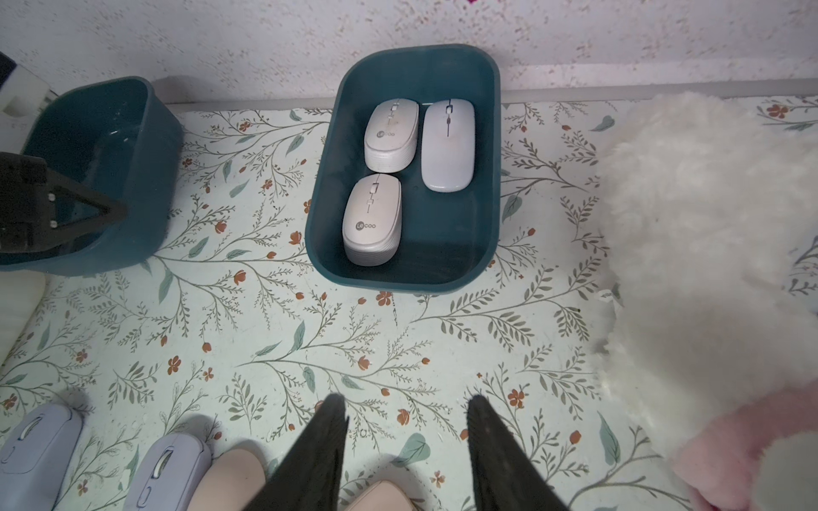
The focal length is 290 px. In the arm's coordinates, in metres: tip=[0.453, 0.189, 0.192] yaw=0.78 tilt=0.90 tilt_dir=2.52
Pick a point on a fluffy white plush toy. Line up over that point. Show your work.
Fluffy white plush toy: pixel (685, 243)
Where the gripper would land: (446, 397)
Error right in the picture ≈ 0.140 m
Error up in the picture ≈ 0.074 m
Picture right, in the arm's axes = (cos(yaw), sin(yaw)) = (cos(0.78), sin(0.78)) = (0.711, 0.703)
Picture up, in the arm's axes = (-sin(yaw), cos(yaw)) = (-0.703, 0.711)
Move = error right × picture right + error up × picture up = 0.140 × (0.711, 0.703) + 0.074 × (-0.703, 0.711) = (0.048, 0.151) m
Goal = tip + move = (0.453, 0.189) + (0.048, 0.151) = (0.501, 0.340) m
Distance to move = √(0.048² + 0.151²) = 0.158 m
Lined up already (within 0.02 m)? 0.158 ≥ 0.02, so no
